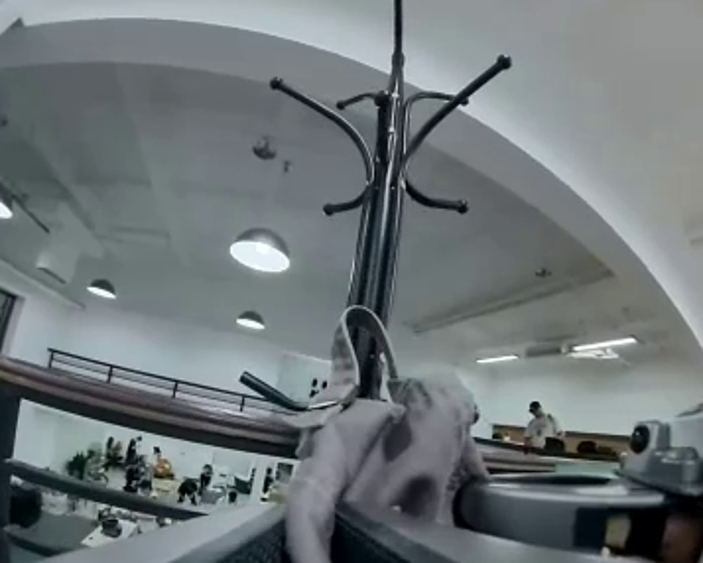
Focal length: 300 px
The spot at <534, 170> or the spot at <286, 178>: which one is farther away from the camera? Answer in JSON. -> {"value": "spot at <286, 178>"}
how far apart the spot at <306, 121> and the spot at <534, 170>
Use m. Answer in JSON. -> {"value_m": 1.84}
Can you estimate how far the spot at <176, 534> is from the spot at <286, 178>? Use m. Answer in JSON. -> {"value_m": 3.28}
How big is the depth gap between the spot at <522, 186> and the spot at <225, 546>? Use m. Answer in JSON. -> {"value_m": 1.33}
The spot at <176, 534> and the spot at <306, 121>: how much farther off is the second one? Use m. Answer in JSON. -> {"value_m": 2.40}
Q: distance between the spot at <522, 186> and the spot at <190, 528>? Use m. Answer in JSON. -> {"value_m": 1.67}
